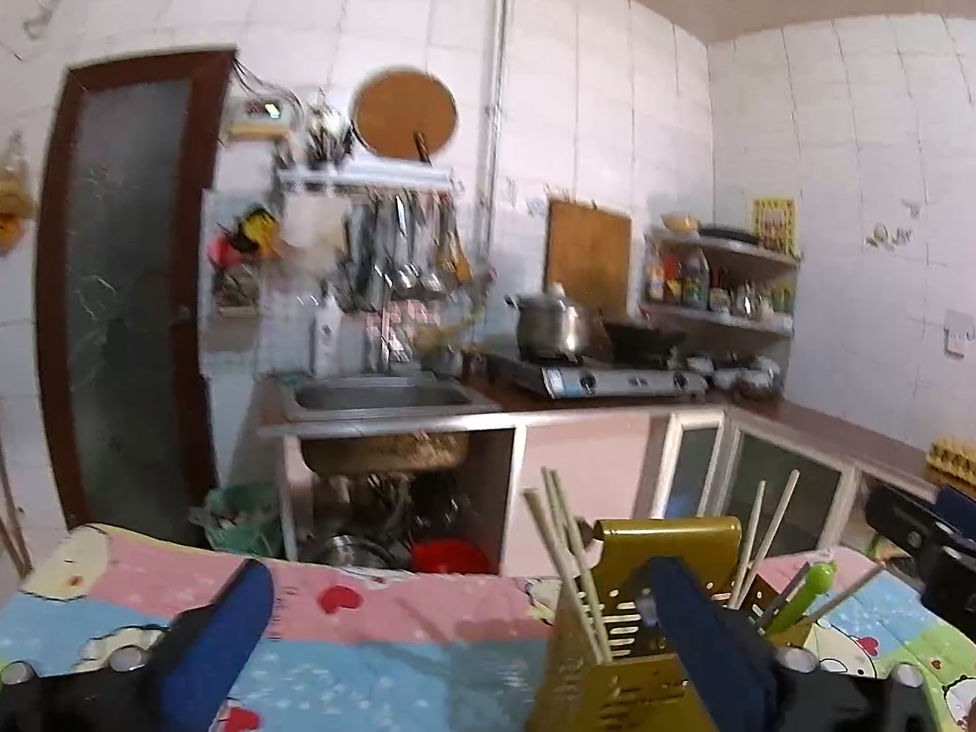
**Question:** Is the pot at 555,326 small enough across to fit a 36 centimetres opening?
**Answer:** Yes.

